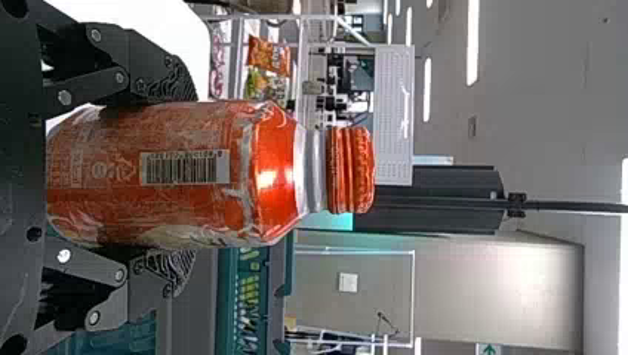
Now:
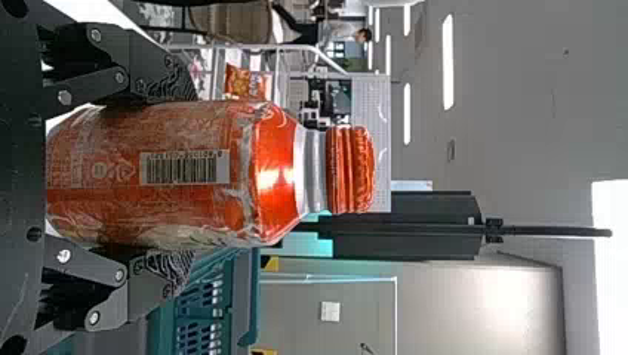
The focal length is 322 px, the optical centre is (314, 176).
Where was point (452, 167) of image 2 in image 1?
[474, 144]
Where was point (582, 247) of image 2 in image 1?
[608, 225]
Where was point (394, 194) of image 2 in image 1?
[416, 168]
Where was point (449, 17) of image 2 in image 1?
out of view
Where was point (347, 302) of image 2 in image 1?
[365, 273]
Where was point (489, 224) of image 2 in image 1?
[512, 198]
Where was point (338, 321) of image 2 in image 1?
[355, 292]
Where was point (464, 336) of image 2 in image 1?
[480, 309]
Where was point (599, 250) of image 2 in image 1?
[624, 228]
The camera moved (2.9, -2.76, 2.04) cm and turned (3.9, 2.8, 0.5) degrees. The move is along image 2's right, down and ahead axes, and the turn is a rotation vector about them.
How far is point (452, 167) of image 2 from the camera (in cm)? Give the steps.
In image 1: (474, 144)
Lens distortion: small
Without the rotation = (474, 144) rotated by (-3.9, -2.8, -0.5) degrees = (454, 165)
Disparity in x = 454 - 452 = 2 px, too small to triangulate
Depth: about 405.6 cm
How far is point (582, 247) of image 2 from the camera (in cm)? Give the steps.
In image 1: (608, 225)
Lens distortion: small
Without the rotation = (608, 225) rotated by (-3.9, -2.8, -0.5) degrees = (584, 243)
Disparity in y = 243 - 247 = -4 px, too small to triangulate
Depth: about 198.2 cm
